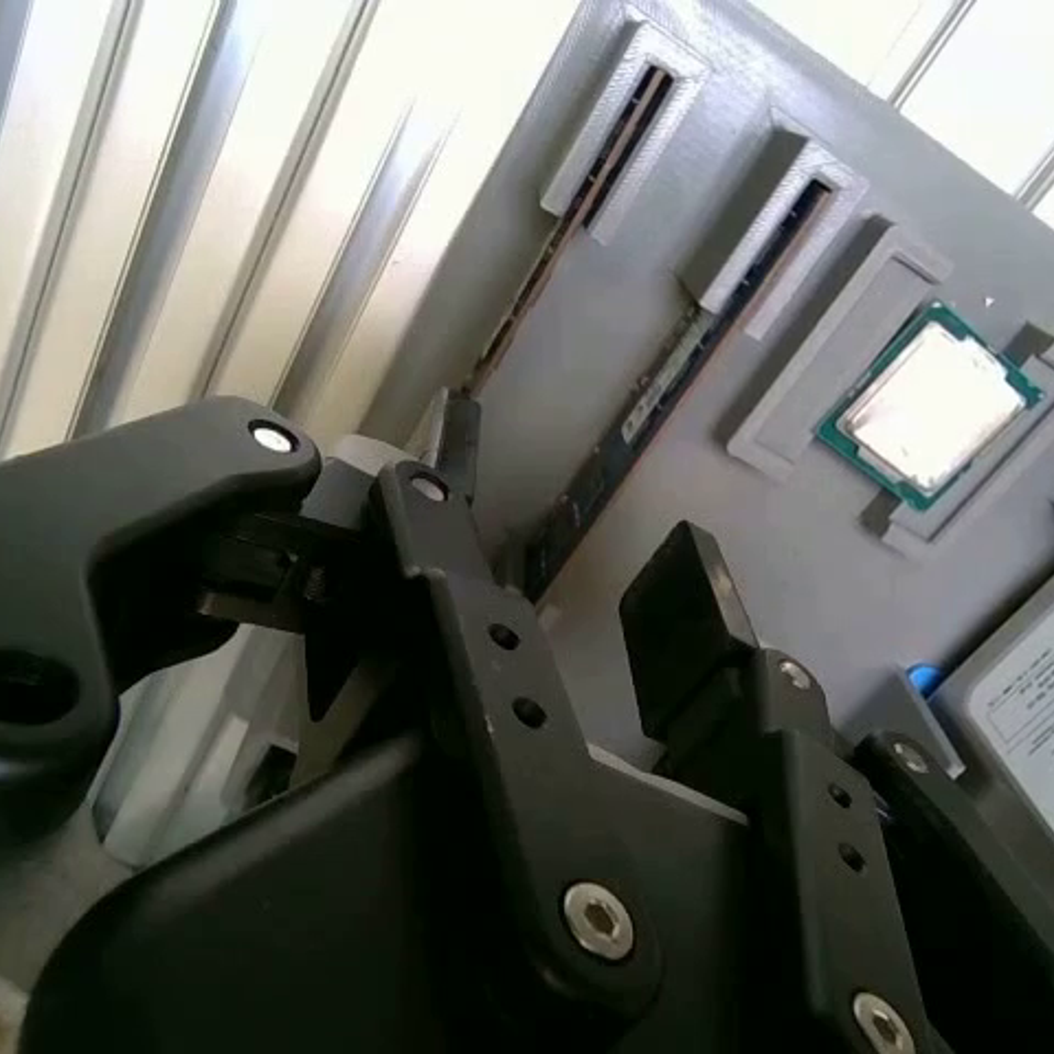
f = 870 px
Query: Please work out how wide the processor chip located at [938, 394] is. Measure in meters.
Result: 0.036 meters
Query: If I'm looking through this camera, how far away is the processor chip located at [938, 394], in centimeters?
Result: 19.0 centimeters
